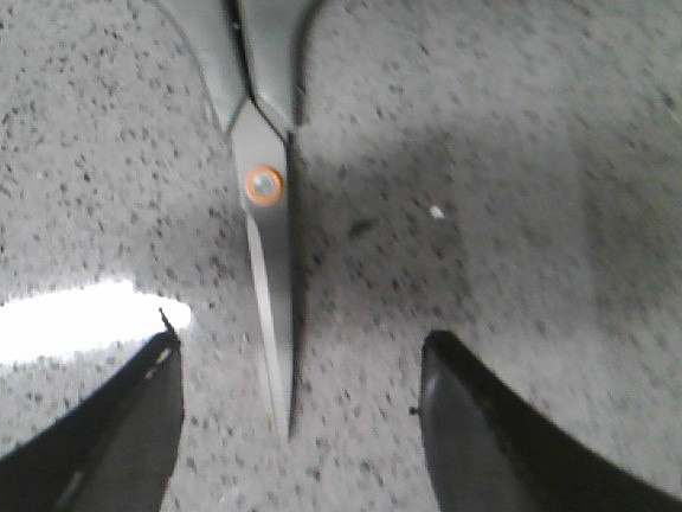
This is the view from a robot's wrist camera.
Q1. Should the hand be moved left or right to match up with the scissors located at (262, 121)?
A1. Left.

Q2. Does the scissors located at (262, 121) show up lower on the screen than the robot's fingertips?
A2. No.

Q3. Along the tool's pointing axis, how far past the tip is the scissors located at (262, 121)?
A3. 6.7 centimeters.

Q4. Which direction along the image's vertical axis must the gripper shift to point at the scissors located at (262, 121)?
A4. Up.

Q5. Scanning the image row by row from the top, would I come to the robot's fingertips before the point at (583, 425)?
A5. Yes.

